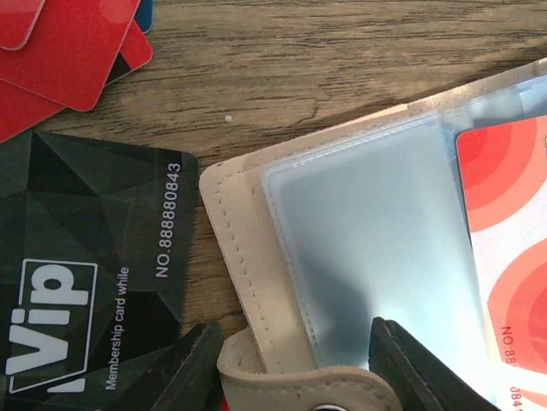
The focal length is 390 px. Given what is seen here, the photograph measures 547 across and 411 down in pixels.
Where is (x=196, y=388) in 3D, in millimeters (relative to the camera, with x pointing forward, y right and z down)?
(75, -15, 35)

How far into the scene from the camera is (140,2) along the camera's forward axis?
88 millimetres

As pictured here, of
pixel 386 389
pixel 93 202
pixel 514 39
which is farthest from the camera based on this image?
pixel 514 39

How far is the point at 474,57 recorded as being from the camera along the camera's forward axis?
110 mm

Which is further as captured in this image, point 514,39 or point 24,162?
point 514,39

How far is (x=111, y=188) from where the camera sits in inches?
3.58

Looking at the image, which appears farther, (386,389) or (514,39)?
(514,39)

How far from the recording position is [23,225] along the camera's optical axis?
0.087m

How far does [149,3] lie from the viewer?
8.9 cm

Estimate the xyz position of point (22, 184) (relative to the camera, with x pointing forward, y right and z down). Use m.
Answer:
(0.087, -0.054, -0.005)

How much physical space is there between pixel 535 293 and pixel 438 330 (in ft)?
0.096

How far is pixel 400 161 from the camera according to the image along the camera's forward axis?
0.325 ft

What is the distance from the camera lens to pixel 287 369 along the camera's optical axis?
97 millimetres

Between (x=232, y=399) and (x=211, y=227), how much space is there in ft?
0.126

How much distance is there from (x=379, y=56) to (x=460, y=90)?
25 millimetres

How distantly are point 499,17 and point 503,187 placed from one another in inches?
2.04

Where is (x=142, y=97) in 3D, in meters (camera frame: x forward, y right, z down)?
(0.091, -0.030, -0.025)

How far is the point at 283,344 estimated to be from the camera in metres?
0.097

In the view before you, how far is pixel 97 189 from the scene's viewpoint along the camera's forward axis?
0.296 ft

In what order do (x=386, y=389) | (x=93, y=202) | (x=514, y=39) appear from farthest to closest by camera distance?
(x=514, y=39)
(x=93, y=202)
(x=386, y=389)

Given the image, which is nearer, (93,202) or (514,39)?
(93,202)

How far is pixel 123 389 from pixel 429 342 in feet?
0.254

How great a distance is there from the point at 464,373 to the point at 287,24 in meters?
0.104
